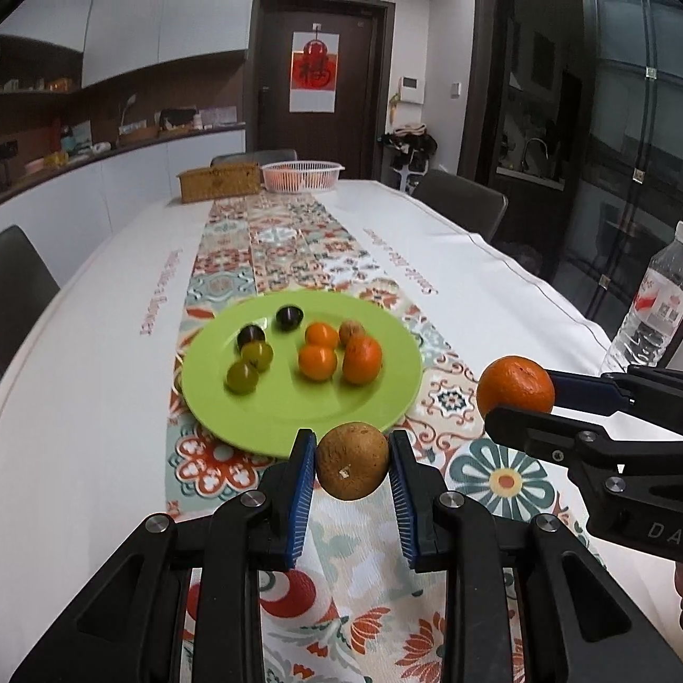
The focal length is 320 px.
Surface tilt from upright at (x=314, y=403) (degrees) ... 89
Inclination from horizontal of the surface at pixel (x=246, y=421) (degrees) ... 21
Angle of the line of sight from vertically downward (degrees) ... 52
